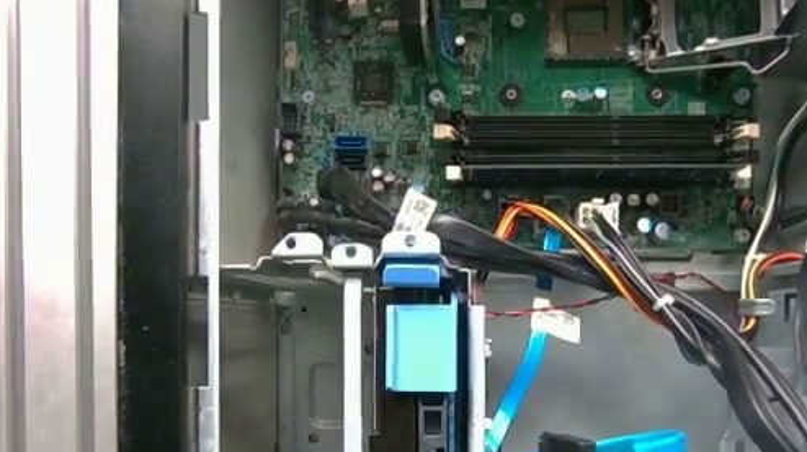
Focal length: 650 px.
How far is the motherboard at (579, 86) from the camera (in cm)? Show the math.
Actual size ≈ 24.4 cm
Endpoints: (281, 79), (754, 91)
Size in pixels = √((754 - 281)² + (91 - 79)²) = 473 px
Depth = focal length × actual size / size in pixels = 650 × 24.4 / 473 = 33.5 cm
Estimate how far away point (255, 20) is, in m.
0.301
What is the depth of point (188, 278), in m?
0.183
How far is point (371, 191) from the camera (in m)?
0.332
